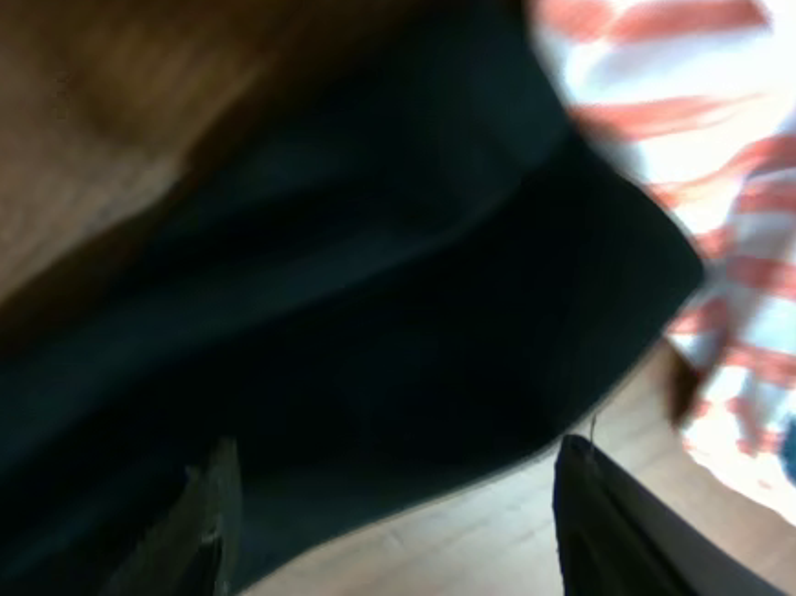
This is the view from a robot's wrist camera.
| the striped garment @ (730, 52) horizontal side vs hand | right |
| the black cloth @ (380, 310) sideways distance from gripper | left: 0.5 centimeters |
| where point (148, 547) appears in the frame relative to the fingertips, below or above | below |
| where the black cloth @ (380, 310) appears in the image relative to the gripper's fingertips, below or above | above |
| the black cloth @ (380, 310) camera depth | 14.7 centimeters |
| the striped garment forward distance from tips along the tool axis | 6.2 centimeters |
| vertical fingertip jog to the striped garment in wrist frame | up: 6.0 centimeters |
